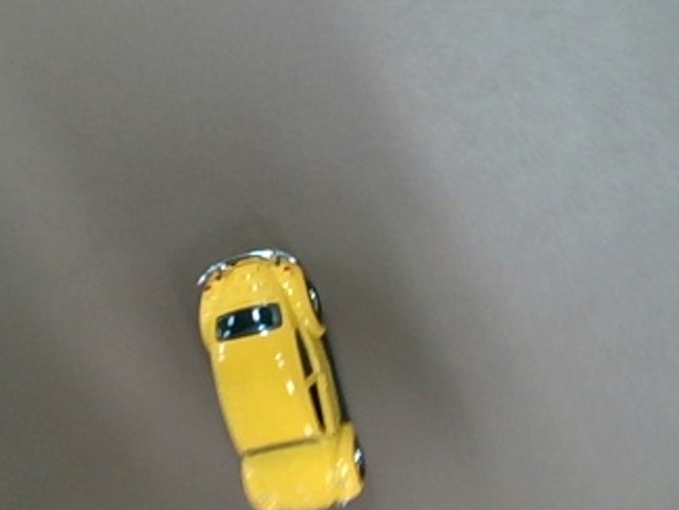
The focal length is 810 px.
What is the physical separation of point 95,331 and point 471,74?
0.19 metres

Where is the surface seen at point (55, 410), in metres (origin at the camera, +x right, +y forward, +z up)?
(-0.125, 0.348, -0.069)

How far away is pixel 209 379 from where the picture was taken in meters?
0.34

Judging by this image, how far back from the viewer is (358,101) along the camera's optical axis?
318 mm

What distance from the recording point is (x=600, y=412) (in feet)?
1.06

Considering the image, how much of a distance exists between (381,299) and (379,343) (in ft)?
0.06

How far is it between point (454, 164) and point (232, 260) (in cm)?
9.4

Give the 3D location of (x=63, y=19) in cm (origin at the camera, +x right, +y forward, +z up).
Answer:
(-11.0, 32.4, 9.3)

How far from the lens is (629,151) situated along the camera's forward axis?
0.31m

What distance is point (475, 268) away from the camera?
0.32 meters

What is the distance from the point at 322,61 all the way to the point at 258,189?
5.5cm

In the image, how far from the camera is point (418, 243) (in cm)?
32.3

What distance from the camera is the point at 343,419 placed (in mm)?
331

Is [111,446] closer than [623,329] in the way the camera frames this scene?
No

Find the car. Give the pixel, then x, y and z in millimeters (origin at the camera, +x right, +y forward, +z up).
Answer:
(283, 385), at (-21, 298, -49)

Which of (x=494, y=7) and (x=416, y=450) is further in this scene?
(x=416, y=450)

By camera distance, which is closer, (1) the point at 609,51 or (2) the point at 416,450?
(1) the point at 609,51

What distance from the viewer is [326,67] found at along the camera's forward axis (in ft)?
1.04
